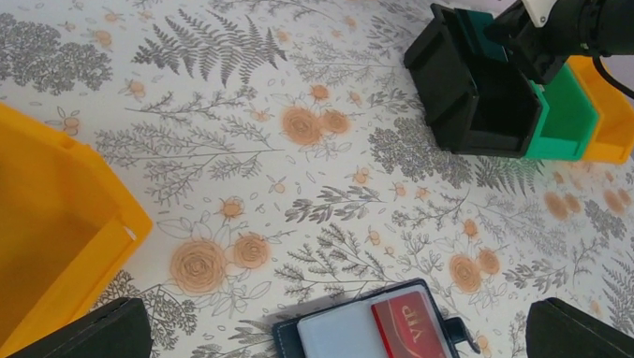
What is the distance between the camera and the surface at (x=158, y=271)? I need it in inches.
11.3 in

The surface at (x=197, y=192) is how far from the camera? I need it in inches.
12.9 in

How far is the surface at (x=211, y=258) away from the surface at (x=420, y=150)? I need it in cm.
26.9 cm

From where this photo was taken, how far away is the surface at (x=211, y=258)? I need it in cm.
30.6 cm

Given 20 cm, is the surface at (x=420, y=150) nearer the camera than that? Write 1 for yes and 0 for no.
0

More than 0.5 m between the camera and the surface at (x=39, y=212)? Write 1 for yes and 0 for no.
0

